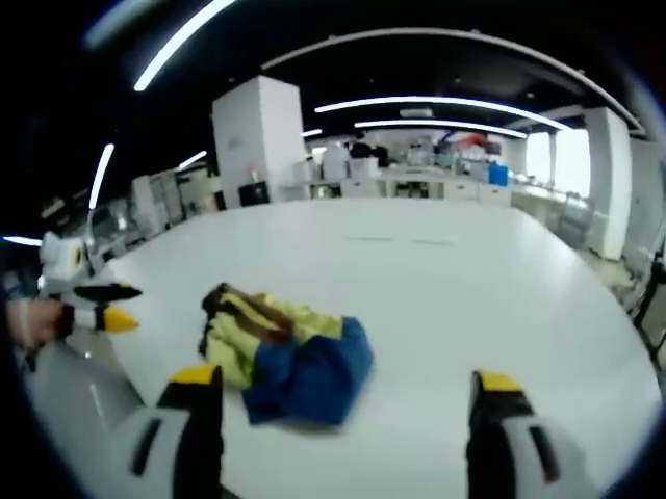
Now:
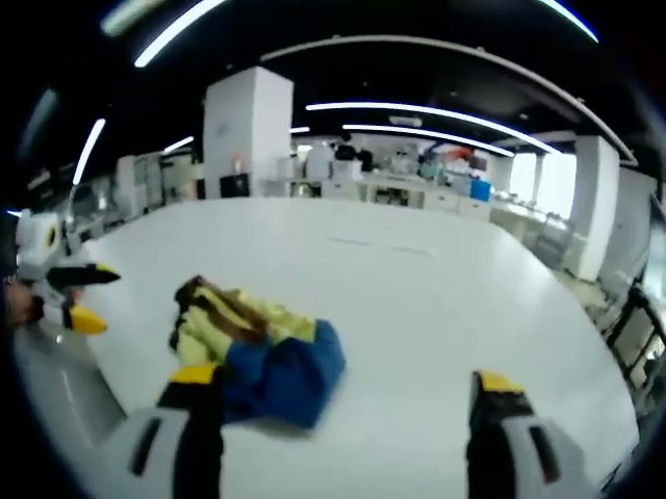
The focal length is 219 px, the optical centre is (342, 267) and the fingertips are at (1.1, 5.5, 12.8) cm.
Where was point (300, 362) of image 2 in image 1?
[326, 359]
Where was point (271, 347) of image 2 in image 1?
[297, 347]
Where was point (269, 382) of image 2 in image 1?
[296, 380]
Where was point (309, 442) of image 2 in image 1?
[337, 439]
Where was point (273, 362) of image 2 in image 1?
[299, 361]
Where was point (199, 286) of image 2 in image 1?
[225, 292]
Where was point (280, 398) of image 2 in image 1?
[307, 396]
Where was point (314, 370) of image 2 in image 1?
[342, 366]
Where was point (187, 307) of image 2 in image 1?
[214, 313]
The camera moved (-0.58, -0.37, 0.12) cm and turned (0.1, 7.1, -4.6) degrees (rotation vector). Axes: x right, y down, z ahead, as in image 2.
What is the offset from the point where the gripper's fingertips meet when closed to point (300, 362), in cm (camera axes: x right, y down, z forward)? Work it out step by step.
Match in image 1: (326, 359)
Lens distortion: small
Corrected for the turn = (326, 359) rotated by (-0.1, -7.1, 4.6) degrees = (291, 358)
Shift in x = 291 - 300 = -9 px, too small to triangulate
Depth by eye ~ 19.2 cm
Right of the camera ~ -4.0 cm
Down from the camera ~ 9.1 cm
From the fingertips = (right, down, depth) - fingertips = (-4.0, 9.1, 19.2) - (1.1, 5.5, 12.8) = (-5.1, 3.6, 6.4) cm
Would the fingertips close on that exact spot? no
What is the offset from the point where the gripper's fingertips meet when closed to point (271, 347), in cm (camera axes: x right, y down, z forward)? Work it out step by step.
Match in image 1: (297, 347)
Lens distortion: too large to triangulate
Depth by eye ~ 19.8 cm
Right of the camera ~ -7.0 cm
Down from the camera ~ 8.0 cm
From the fingertips = (right, down, depth) - fingertips = (-7.0, 8.0, 19.8) - (1.1, 5.5, 12.8) = (-8.1, 2.5, 7.0) cm
Would the fingertips close on that exact spot? no
